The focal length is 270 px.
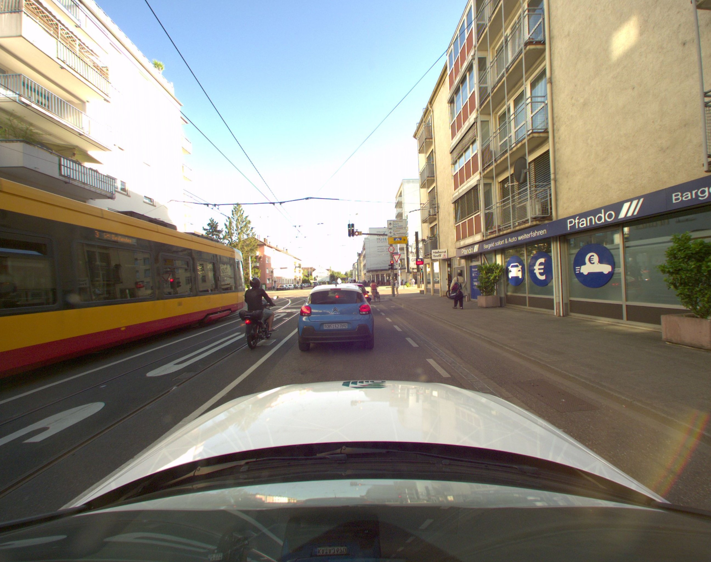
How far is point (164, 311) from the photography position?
24.6 feet

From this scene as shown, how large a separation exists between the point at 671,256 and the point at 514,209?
205 inches

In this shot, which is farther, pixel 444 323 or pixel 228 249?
pixel 228 249

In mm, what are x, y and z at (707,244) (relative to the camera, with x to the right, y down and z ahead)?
(6242, -624, 4791)

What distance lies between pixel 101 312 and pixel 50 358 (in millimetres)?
1168

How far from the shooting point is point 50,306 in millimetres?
4589

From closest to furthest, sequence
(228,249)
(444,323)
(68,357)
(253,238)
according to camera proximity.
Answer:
(68,357) → (444,323) → (228,249) → (253,238)

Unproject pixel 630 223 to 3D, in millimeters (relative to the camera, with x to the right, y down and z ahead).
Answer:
(7111, -1445, 6997)

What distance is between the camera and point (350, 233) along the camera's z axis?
23218mm

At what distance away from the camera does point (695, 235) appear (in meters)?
5.05

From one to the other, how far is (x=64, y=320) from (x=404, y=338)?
6936 millimetres

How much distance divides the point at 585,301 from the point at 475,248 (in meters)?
5.61

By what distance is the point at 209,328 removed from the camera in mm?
9663

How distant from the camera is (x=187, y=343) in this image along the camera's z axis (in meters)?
7.13

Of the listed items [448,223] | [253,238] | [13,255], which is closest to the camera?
[13,255]

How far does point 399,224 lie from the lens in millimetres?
23286

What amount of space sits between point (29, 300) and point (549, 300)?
12573mm

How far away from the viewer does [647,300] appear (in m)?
5.97

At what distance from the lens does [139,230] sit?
22.1 ft

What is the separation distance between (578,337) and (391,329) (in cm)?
456

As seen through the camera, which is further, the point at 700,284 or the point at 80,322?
the point at 80,322

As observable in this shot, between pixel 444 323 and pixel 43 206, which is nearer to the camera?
pixel 43 206

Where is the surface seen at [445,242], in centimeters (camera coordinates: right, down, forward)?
(568, -241, 1771)
